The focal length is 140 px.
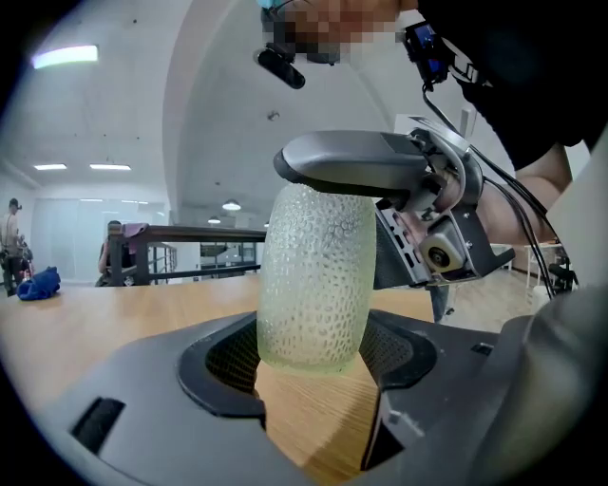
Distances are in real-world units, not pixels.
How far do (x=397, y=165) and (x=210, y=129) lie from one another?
3.501 meters

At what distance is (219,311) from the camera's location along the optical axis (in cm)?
28.5

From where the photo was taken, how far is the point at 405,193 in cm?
7.2

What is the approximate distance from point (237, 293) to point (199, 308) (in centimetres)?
14.7

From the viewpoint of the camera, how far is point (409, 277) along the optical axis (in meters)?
0.115

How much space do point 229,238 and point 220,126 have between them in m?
2.806

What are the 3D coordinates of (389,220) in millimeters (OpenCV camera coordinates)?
(83, -20, 129)

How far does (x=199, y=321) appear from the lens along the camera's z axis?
0.230 meters

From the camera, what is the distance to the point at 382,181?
0.065m

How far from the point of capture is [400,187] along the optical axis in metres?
0.069

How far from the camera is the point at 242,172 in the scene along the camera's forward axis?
3.500 metres

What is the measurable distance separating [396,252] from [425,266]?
29 millimetres

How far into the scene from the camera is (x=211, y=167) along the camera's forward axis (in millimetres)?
3022

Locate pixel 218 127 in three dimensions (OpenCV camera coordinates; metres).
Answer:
(-1.679, -2.202, 2.078)

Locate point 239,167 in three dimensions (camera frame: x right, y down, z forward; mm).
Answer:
(-1721, -1928, 3298)

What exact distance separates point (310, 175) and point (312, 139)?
0.018 metres

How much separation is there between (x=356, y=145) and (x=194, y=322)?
0.365 meters

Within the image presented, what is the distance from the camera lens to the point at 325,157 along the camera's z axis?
56 millimetres
